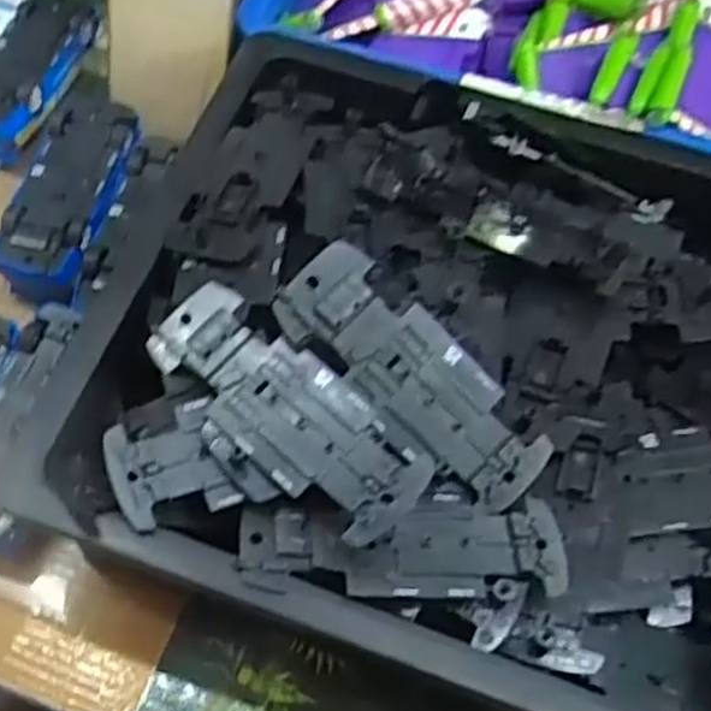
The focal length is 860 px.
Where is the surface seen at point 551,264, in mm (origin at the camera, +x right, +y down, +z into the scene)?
(86, -39, 423)

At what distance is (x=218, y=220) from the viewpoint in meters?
0.412

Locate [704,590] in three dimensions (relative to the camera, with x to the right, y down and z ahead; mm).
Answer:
(146, 103, 387)

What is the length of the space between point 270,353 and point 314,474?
55mm

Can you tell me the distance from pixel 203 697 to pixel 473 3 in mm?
423

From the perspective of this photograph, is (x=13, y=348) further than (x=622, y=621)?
Yes

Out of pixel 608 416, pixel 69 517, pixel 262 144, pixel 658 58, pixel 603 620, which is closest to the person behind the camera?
pixel 69 517

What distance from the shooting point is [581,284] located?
42.5cm

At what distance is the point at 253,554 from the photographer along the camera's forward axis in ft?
1.090

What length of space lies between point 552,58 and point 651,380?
22.2 centimetres

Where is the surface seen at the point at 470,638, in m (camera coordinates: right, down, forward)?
(0.044, 0.110, 0.332)

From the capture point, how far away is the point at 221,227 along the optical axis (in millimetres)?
411

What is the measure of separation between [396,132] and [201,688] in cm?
29.6

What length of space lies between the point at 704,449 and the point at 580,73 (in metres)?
0.252

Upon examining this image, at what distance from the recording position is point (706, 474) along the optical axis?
0.395m

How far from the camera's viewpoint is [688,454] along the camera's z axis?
15.85 inches

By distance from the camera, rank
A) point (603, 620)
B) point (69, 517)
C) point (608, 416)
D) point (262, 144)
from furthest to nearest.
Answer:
point (262, 144), point (608, 416), point (603, 620), point (69, 517)

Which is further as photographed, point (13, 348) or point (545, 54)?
point (545, 54)

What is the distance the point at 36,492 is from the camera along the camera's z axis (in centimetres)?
33.1

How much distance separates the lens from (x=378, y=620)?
0.328 m

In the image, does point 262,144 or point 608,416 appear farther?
point 262,144

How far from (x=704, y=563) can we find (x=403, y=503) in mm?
145

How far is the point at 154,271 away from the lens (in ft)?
1.325
